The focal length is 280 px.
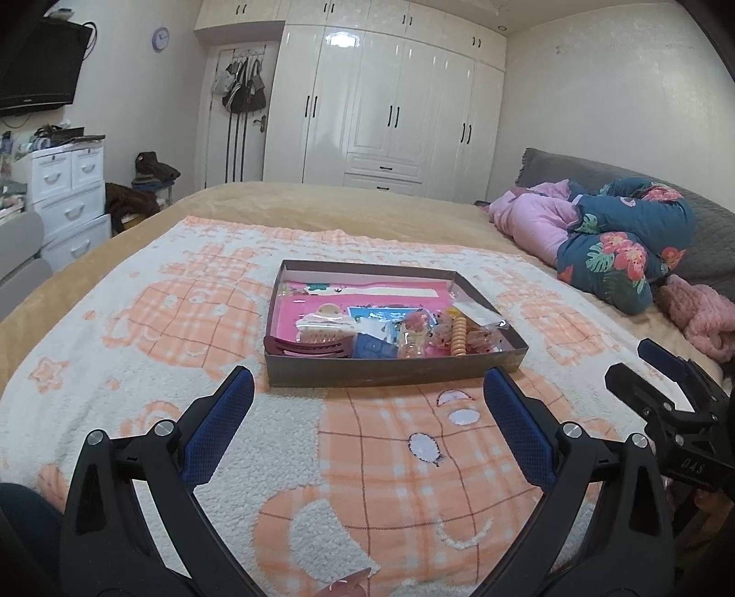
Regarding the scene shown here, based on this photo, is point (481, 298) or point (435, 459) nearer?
point (435, 459)

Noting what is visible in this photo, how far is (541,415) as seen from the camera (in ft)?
0.232

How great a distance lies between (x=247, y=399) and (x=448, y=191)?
9.902 feet

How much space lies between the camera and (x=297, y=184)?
5.125 ft

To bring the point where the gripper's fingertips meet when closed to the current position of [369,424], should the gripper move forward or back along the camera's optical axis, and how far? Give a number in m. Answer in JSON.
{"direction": "forward", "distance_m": 0.093}

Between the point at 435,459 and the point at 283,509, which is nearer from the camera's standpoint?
the point at 283,509

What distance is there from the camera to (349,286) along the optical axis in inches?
17.73

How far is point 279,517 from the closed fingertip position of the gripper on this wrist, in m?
0.125

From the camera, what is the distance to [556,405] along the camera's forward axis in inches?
10.00

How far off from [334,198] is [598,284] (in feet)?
3.649

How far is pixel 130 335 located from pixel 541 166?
2.418 meters

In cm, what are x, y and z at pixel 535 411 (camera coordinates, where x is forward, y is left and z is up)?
(7.3, -5.4, -3.8)

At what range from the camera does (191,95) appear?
203.9cm

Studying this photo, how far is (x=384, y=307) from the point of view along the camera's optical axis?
41.0cm

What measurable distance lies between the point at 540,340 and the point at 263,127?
3.211 meters

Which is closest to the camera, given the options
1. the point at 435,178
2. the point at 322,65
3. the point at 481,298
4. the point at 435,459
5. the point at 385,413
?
the point at 435,459

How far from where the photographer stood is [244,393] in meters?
0.095

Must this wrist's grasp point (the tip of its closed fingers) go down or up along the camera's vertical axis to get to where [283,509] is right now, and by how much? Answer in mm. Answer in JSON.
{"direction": "down", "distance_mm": 109}

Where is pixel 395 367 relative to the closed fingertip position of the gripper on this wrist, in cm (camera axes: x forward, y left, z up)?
(13.1, -2.7, -3.7)

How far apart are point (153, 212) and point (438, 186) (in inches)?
100.24

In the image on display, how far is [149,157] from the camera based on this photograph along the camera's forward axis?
1581 millimetres

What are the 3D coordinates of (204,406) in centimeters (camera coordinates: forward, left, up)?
(7.4, 5.2, -3.6)

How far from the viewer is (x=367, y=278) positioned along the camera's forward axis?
46.2 cm

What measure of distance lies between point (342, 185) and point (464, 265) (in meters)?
2.247

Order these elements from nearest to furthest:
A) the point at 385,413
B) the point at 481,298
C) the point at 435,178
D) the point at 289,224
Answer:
the point at 385,413, the point at 481,298, the point at 289,224, the point at 435,178

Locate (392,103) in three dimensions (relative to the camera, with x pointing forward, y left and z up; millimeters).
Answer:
(2272, -240, 1815)

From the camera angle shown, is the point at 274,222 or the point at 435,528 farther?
the point at 274,222
